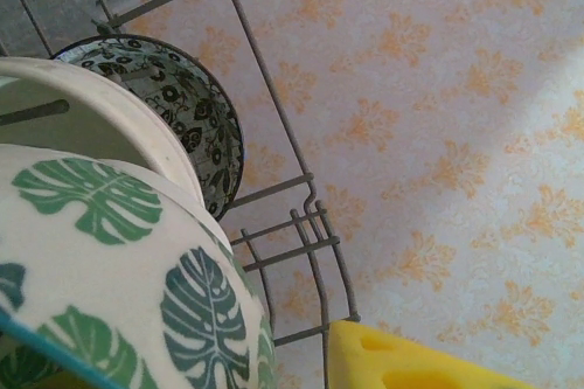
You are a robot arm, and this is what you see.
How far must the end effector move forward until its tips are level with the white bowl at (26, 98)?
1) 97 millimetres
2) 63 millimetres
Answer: 2
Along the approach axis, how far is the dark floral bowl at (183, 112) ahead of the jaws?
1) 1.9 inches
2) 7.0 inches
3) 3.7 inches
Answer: 2
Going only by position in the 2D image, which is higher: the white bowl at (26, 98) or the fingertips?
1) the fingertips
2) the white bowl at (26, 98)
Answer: 2
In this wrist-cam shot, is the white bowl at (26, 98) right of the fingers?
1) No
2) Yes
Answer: 1
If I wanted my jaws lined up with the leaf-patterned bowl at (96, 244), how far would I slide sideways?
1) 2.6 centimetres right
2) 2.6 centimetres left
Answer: 2
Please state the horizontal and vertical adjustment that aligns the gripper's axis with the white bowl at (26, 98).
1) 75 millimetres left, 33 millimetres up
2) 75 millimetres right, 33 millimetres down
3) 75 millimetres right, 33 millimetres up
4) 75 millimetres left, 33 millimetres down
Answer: 1
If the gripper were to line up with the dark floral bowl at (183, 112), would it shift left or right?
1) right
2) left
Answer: 2
